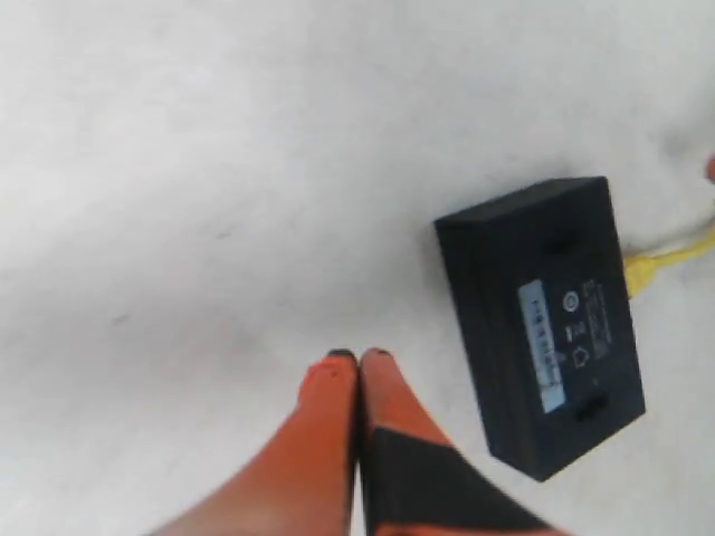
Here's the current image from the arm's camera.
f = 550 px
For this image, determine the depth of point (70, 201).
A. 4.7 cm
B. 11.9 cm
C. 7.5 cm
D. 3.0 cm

B

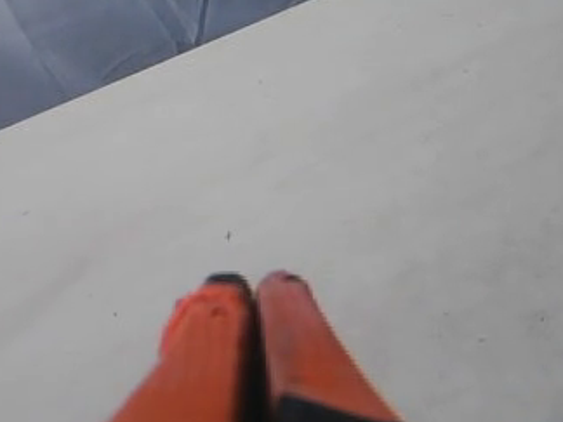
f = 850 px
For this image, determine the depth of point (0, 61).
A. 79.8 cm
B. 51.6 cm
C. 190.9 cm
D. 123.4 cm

A

